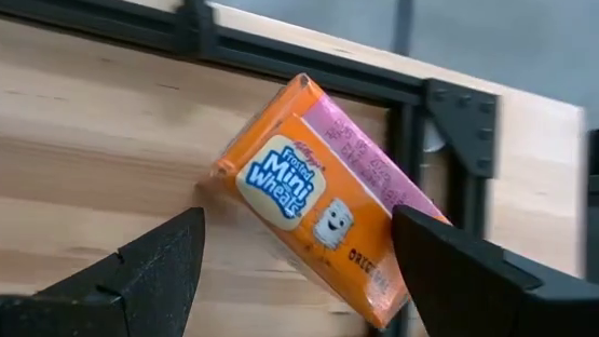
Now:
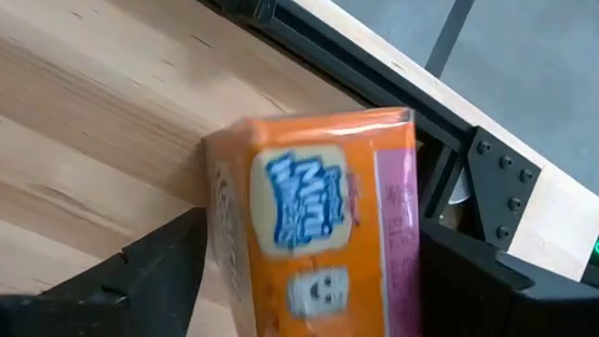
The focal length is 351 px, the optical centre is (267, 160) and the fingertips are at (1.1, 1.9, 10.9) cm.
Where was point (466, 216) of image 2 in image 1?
[452, 161]
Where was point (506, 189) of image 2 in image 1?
[474, 123]
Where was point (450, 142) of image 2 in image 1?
[409, 99]
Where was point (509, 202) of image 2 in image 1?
[481, 133]
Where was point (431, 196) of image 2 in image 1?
[408, 149]
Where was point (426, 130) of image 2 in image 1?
[386, 96]
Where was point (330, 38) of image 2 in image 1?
[276, 48]
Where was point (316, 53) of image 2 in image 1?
[269, 64]
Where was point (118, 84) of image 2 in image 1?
[108, 144]
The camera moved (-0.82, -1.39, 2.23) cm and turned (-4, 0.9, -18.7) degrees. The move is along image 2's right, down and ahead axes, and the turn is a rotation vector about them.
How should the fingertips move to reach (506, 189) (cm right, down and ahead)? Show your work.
Same point in image 1: (474, 123)
Lens distortion: small
With the camera's turn undone = (474, 123) rotated by (4, -0.9, 18.7) degrees = (472, 166)
Disparity in x = 472 − 506 = -34 px
Pixels from centre = 472 − 267 = 205 px
Depth = (focal length × move right − pixels from centre × move ahead) / disparity = (351 × (-0.82) − 205 × 2.23) / (-34) = (-287.82 − 457.15) / (-34) = -744.97 / (-34) = 21.9 cm
Right of the camera ≈ 15.1 cm
Down from the camera ≈ 1.8 cm
Offset = (right, down, depth) − fingertips = (15.1, 1.8, 21.9) − (1.1, 1.9, 10.9) = (14.0, -0.1, 11.0) cm
Would the fingertips close on that exact spot? no
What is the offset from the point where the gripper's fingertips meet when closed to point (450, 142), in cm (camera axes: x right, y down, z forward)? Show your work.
Same point in image 1: (409, 99)
Lens distortion: small
With the camera's turn undone = (409, 99) rotated by (4, -0.9, 18.7) degrees = (420, 123)
Disparity in x = 420 − 450 = -30 px
Pixels from centre = 420 − 267 = 153 px
Depth = (focal length × move right − pixels from centre × move ahead) / disparity = (351 × (-0.82) − 153 × 2.23) / (-30) = (-287.82 − 341.19) / (-30) = -629.01 / (-30) = 21.0 cm
Right of the camera = (x − centre x) × depth / focal length = (450 − 267) × 21.0 / 351 = 10.9 cm
Down from the camera = (y − centre y) × depth / focal length = (142 − 160) × 21.0 / 351 = -1.1 cm
Offset = (right, down, depth) − fingertips = (10.9, -1.1, 21.0) − (1.1, 1.9, 10.9) = (9.8, -3.0, 10.1) cm
Would the fingertips close on that exact spot? no
